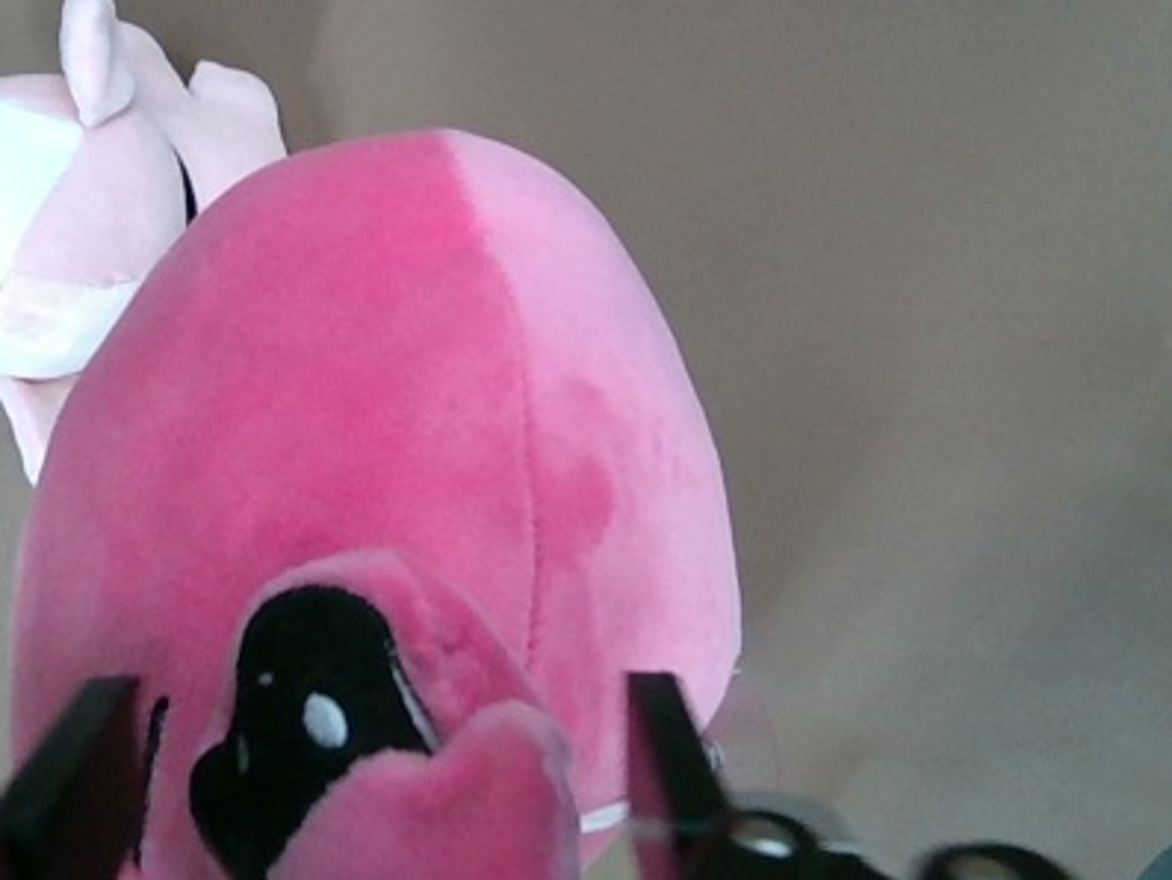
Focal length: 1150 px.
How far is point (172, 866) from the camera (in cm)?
14.8
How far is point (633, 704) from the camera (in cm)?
14.4
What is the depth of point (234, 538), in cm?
15.8
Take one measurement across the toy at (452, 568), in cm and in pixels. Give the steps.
Real span ≈ 11.5 cm
Opposite edges: (22, 568), (733, 568)
Span in the image = 733 - 22 = 711 px
